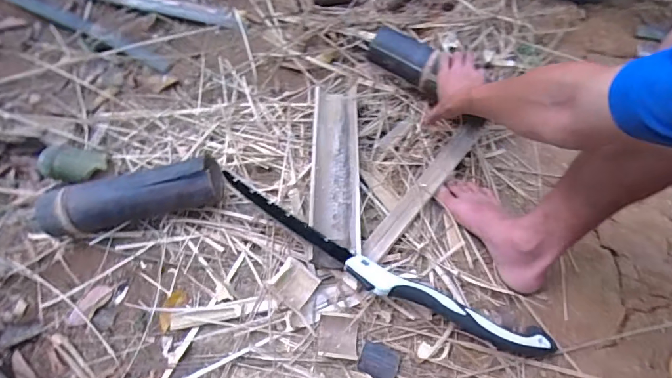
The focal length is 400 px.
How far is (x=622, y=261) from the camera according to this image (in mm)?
685

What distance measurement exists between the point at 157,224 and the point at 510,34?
0.87 m

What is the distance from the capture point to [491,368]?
62.0 centimetres

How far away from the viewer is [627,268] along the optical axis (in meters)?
0.68

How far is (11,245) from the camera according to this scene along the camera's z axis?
2.523 feet

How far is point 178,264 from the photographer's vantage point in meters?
0.72

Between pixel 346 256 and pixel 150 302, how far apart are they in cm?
34.4

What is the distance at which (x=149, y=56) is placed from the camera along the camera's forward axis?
1021 millimetres

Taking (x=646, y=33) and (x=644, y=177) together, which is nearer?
(x=644, y=177)

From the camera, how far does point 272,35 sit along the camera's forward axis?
102.4 centimetres

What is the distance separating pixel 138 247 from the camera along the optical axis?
0.74 m

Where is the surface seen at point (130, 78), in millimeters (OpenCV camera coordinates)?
(-507, -272, 995)

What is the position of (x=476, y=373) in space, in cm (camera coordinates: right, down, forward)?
(21.5, 28.1, 61.6)

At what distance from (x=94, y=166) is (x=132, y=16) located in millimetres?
572

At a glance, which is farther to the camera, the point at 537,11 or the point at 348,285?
the point at 537,11

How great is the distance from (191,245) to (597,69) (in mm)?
651

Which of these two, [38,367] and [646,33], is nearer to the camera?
[38,367]

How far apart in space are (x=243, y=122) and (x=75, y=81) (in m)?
0.47

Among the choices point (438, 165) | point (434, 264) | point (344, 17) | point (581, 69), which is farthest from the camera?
point (344, 17)

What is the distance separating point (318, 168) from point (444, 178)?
0.799 feet

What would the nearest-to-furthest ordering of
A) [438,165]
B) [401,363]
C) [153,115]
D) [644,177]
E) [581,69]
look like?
[581,69], [644,177], [401,363], [438,165], [153,115]

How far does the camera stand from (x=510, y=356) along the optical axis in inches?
24.65

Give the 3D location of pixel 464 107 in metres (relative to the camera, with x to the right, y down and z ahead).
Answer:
(0.203, -0.128, 0.637)
